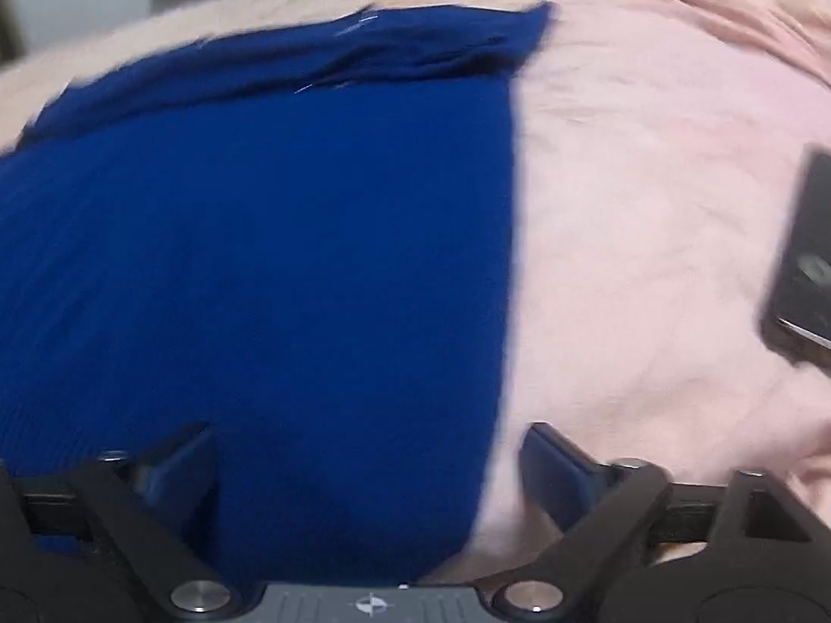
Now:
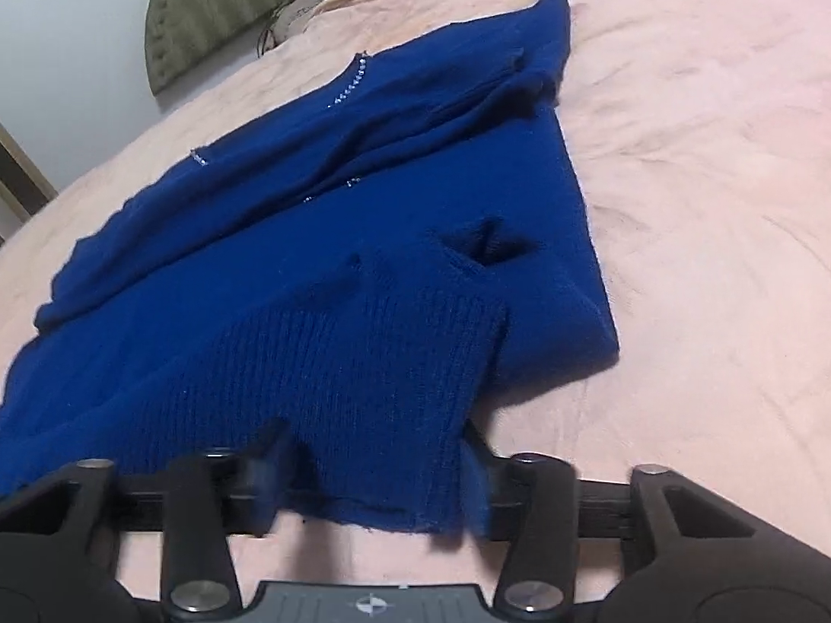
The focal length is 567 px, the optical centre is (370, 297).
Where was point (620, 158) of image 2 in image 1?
[554, 115]
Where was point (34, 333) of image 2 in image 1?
[9, 146]
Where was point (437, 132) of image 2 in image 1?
[421, 67]
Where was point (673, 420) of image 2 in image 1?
[547, 248]
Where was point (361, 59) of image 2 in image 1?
[369, 9]
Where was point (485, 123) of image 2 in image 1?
[460, 71]
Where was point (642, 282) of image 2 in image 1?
[545, 179]
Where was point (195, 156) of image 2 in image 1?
[201, 42]
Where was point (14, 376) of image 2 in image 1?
out of view
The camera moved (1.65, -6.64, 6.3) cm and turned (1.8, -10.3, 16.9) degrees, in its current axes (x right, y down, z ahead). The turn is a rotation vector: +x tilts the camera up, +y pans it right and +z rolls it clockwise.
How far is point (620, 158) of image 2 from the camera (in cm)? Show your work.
Same point in image 1: (554, 115)
Lens distortion: too large to triangulate
Depth by eye ≈ 20.5 cm
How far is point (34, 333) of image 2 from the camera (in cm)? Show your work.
Same point in image 1: (9, 146)
Lens distortion: too large to triangulate
Depth by eye ≈ 43.9 cm
